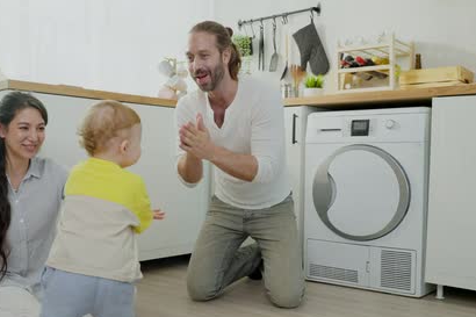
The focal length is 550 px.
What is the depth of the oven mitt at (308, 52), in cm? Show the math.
Edge pixels: (306, 25), (323, 75)
Real span ≈ 31.4 cm
Span in pixels = √((323 − 306)² + (75 − 25)²) = 53 px
Distance from the camera = focal length × real span ÷ span in pixels = 550 × 31.4 ÷ 53 = 325.8 cm
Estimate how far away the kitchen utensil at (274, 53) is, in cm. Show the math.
Edge pixels: (275, 18), (271, 72)
Real span ≈ 33.6 cm
Span in pixels = √((275 − 271)² + (72 − 18)²) = 54 px
Distance from the camera = focal length × real span ÷ span in pixels = 550 × 33.6 ÷ 54 = 342.2 cm
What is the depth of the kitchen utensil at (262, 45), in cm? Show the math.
Edge pixels: (261, 21), (261, 70)
Real span ≈ 31.0 cm
Span in pixels = 70 − 21 = 49 px
Distance from the camera = focal length × real span ÷ span in pixels = 550 × 31.0 ÷ 49 = 348.0 cm
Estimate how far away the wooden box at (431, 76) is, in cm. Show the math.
Edge pixels: (398, 81), (474, 74)
Real span ≈ 35.1 cm
Span in pixels = √((474 − 398)² + (81 − 74)²) = 76 px
Distance from the camera = focal length × real span ÷ span in pixels = 550 × 35.1 ÷ 76 = 254.0 cm
